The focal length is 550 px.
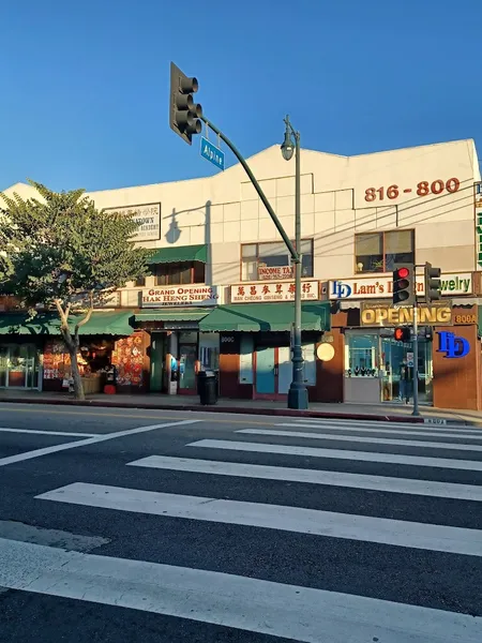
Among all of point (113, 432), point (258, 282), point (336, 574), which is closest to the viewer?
point (336, 574)

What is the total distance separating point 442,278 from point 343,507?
47.1ft

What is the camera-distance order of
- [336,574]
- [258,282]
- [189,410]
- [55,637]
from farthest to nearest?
[258,282] > [189,410] > [336,574] > [55,637]

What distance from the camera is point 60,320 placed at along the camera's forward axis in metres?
22.7

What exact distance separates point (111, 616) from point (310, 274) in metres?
17.7

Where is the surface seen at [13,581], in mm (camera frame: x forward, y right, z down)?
(3936, -1617, 1845)

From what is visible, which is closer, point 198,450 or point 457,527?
point 457,527

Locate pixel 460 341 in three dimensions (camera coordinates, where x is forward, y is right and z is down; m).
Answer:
(18.20, 7.20, 0.65)

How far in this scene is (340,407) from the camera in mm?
17688

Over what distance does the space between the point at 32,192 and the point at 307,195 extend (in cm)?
1336

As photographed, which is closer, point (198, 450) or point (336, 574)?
point (336, 574)

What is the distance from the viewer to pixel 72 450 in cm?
847

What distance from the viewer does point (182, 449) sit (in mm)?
8430

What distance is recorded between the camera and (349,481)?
6551 mm

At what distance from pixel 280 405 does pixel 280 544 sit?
531 inches

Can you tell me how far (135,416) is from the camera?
42.6 ft

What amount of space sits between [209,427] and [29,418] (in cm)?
428

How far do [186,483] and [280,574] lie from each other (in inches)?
104

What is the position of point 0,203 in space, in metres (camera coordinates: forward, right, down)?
(26.47, -11.49, -5.66)

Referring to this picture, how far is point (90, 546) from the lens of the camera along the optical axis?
4.64 meters

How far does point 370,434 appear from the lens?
9.95 meters

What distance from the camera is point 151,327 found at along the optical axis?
22.7m

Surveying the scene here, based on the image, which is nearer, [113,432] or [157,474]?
[157,474]
